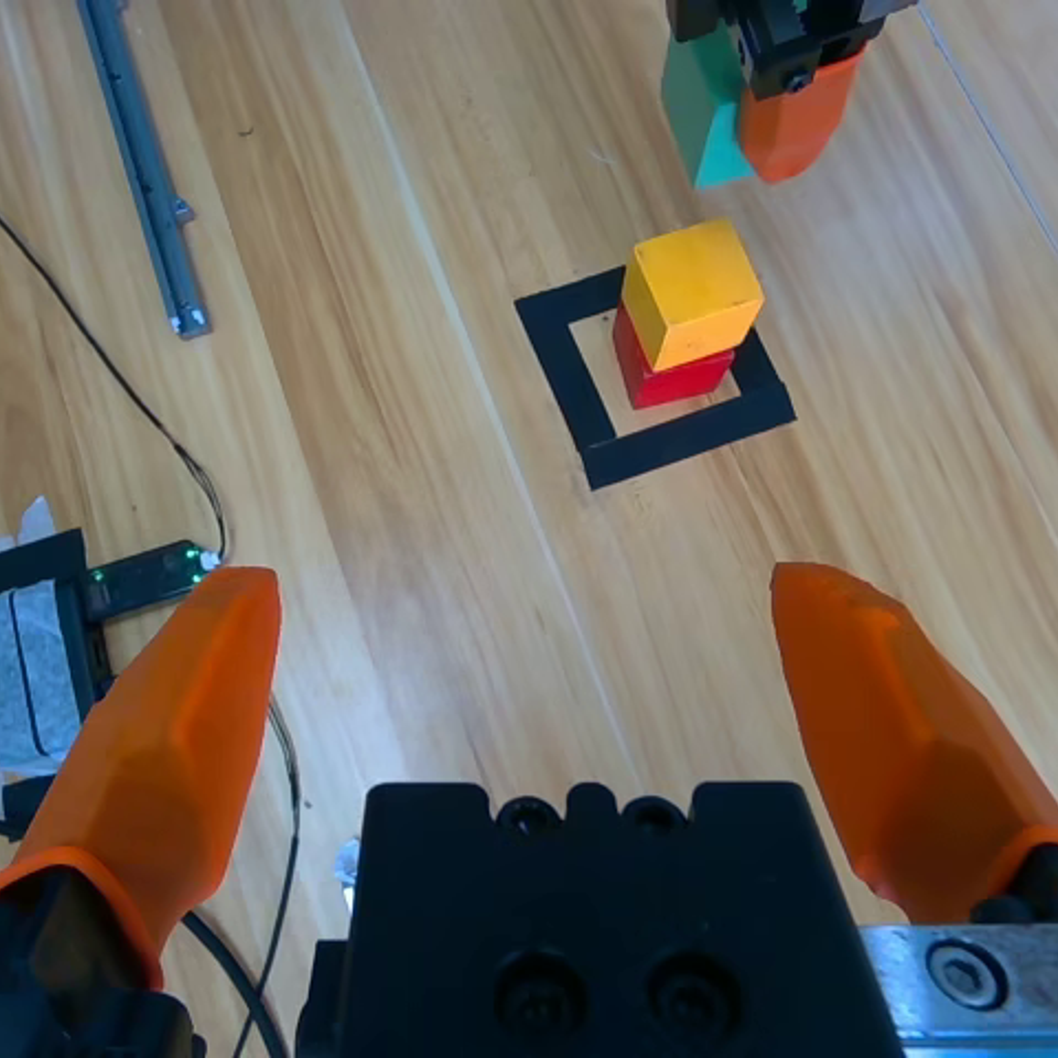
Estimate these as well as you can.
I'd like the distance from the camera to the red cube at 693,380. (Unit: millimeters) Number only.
384

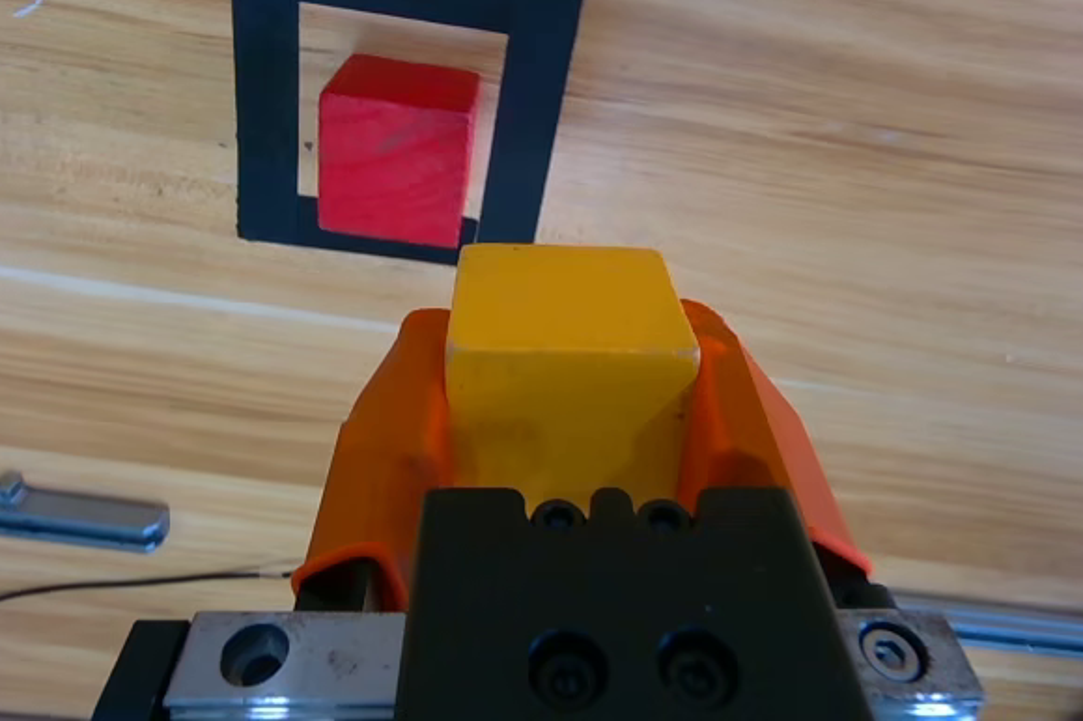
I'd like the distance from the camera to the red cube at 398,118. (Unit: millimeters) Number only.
189

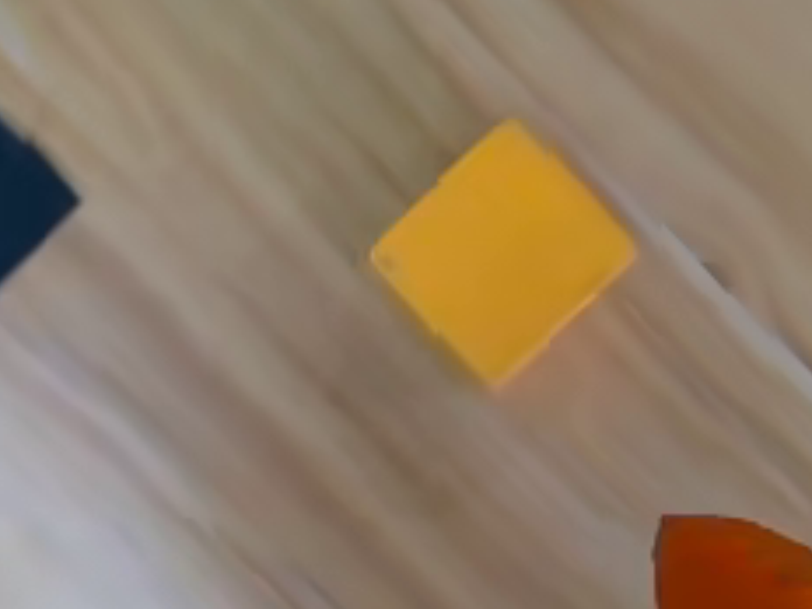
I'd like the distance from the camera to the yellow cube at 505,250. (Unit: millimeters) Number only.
274

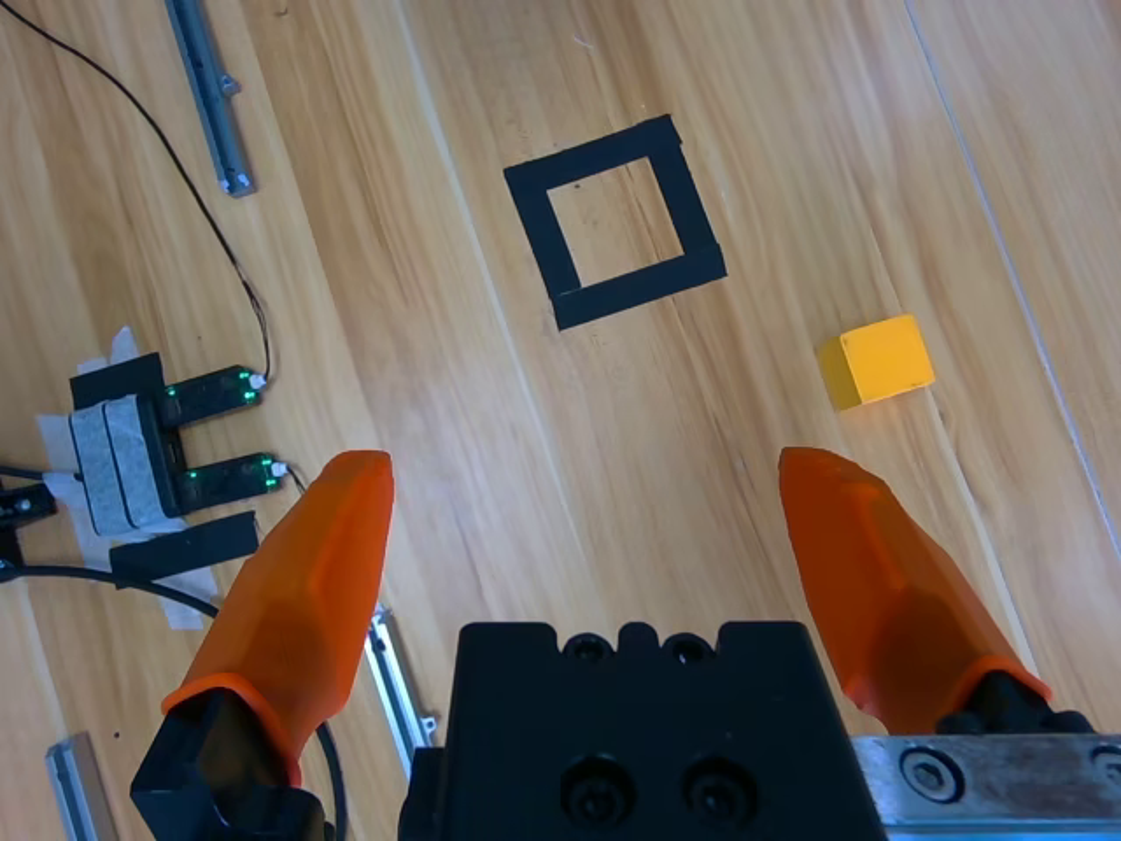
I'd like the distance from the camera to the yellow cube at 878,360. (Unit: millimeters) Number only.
352

